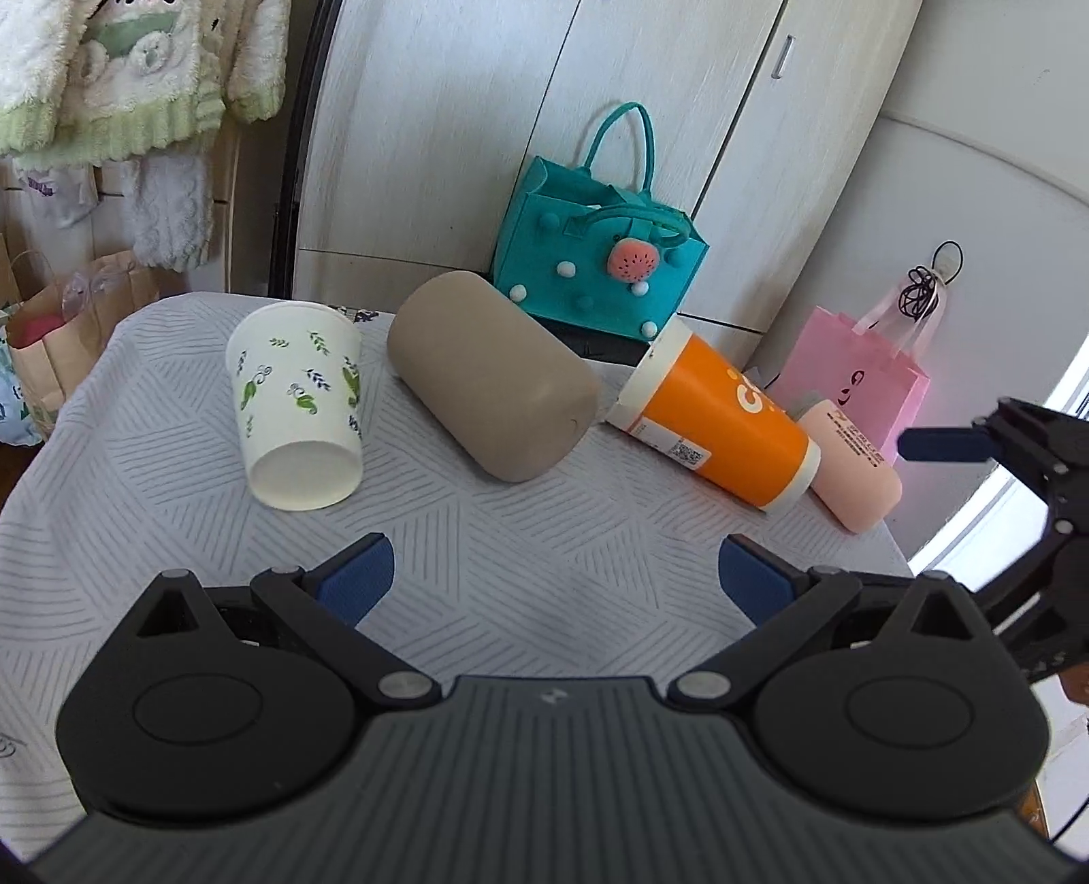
<question>Suppose a laser rangefinder on the camera measures both. Which reflection returns later, the orange cup at (686, 403) or the white leaf-print cup at (293, 354)?</question>
<answer>the orange cup</answer>
<question>Which half of the photo could you skip when looking for the white leaf-print cup at (293, 354), left or right?</question>
<answer>right</answer>
<question>An instruction says 'move ___ from the orange cup at (686, 403) to reach the white leaf-print cup at (293, 354)' in the camera's view. Which word would make it wrong, left or right?</question>
<answer>right</answer>
<question>If someone denied that the white leaf-print cup at (293, 354) is nearer the camera than the orange cup at (686, 403), would they be right or wrong?</question>
<answer>wrong</answer>
